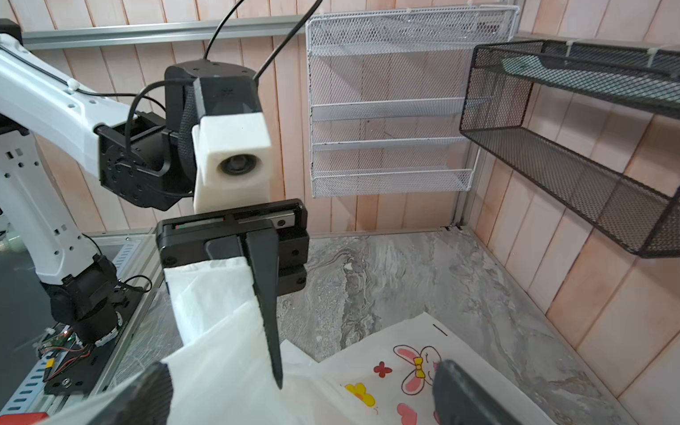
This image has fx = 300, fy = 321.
Of the point at (x=357, y=224) and the point at (x=273, y=232), which sits deeper in the scene? -> The point at (x=357, y=224).
How far back from the lens is the point at (x=305, y=165)? Roughly is fine. -> 28 inches.
How far off is the point at (x=493, y=358) from whoever took this picture? Roughly is fine. -> 19 inches.
The point at (x=179, y=20) is less than 39 inches from camera, true? -> Yes.
Checking: how far is the point at (x=585, y=340) from my camera right now? Roughly is fine. -> 20 inches.
